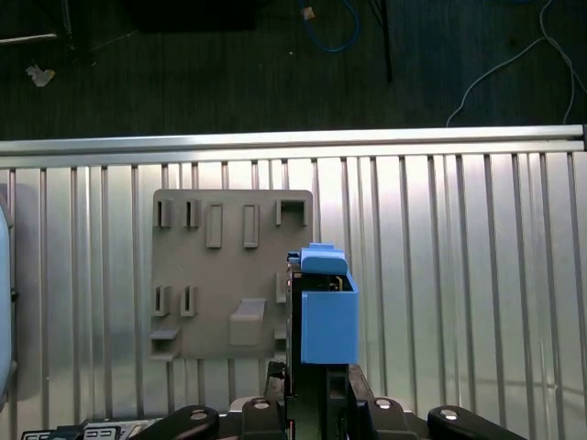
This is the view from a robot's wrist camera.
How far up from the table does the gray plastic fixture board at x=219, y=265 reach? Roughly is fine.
145 millimeters

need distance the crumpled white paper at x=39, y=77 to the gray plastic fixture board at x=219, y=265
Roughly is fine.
1289 millimeters

